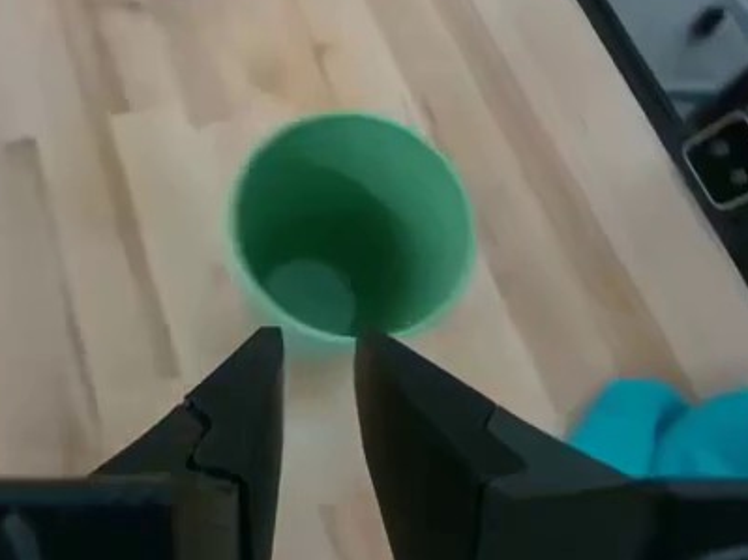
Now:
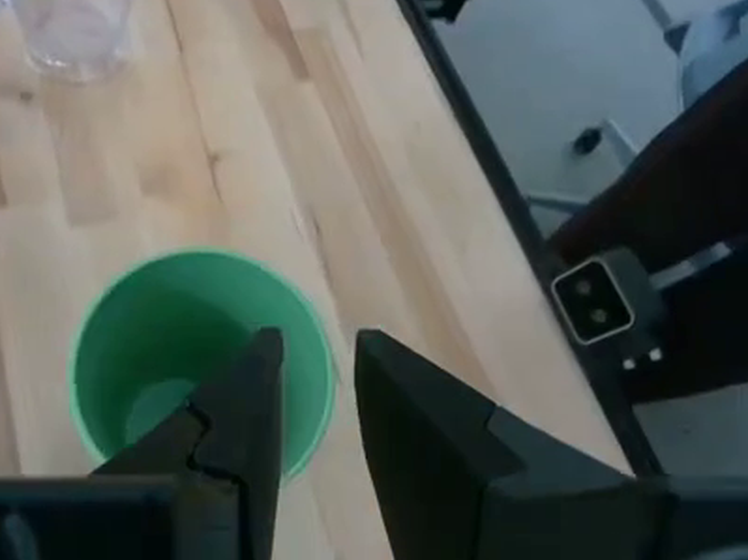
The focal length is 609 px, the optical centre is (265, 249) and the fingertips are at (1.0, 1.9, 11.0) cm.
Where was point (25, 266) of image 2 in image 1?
[155, 166]
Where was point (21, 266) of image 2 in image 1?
[151, 166]
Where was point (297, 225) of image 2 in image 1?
[408, 110]
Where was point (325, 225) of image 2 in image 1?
[437, 108]
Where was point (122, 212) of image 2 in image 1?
[238, 109]
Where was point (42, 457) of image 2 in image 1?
[190, 340]
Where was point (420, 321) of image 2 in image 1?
[542, 202]
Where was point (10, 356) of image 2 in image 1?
[151, 249]
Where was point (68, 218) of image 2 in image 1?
[188, 118]
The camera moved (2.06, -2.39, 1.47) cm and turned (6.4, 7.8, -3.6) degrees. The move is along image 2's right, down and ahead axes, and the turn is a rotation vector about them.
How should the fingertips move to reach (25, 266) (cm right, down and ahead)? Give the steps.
Same point in image 1: (155, 166)
Lens distortion: small
Corrected for the turn = (155, 166) rotated by (-6.4, -7.8, 3.6) degrees = (72, 223)
Parallax in x = 72 − 25 = 47 px
Pixels from centre = 72 − 265 = -193 px
Depth = (focal length × move right − pixels from centre × move ahead) ÷ parallax = (609 × 2.06 − (-193) × 1.47) ÷ 47 = (1254.54 − (-283.71)) ÷ 47 = 1538.25 ÷ 47 = 32.7 cm
Right of the camera = (x − centre x) × depth ÷ focal length = (25 − 265) × 32.7 ÷ 609 = -12.9 cm
Down from the camera = (y − centre y) × depth ÷ focal length = (266 − 249) × 32.7 ÷ 609 = 0.9 cm
From the fingertips = (right, down, depth) − fingertips = (-12.9, 0.9, 32.7) − (1.0, 1.9, 11.0) = (-13.9, -1.0, 21.7) cm
Between the fingers? no
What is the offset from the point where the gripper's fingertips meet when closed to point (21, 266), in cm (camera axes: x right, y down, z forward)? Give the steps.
Same point in image 1: (151, 166)
Lens distortion: small
Corrected for the turn = (151, 166) rotated by (-6.4, -7.8, 3.6) degrees = (67, 223)
Parallax in x = 67 − 21 = 46 px
Pixels from centre = 67 − 265 = -198 px
Depth = (focal length × move right − pixels from centre × move ahead) ÷ parallax = (609 × 2.06 − (-198) × 1.47) ÷ 46 = (1254.54 − (-291.06)) ÷ 46 = 1545.6 ÷ 46 = 33.6 cm
Right of the camera = (x − centre x) × depth ÷ focal length = (21 − 265) × 33.6 ÷ 609 = -13.5 cm
Down from the camera = (y − centre y) × depth ÷ focal length = (266 − 249) × 33.6 ÷ 609 = 0.9 cm
From the fingertips = (right, down, depth) − fingertips = (-13.5, 0.9, 33.6) − (1.0, 1.9, 11.0) = (-14.5, -1.0, 22.6) cm
Between the fingers? no
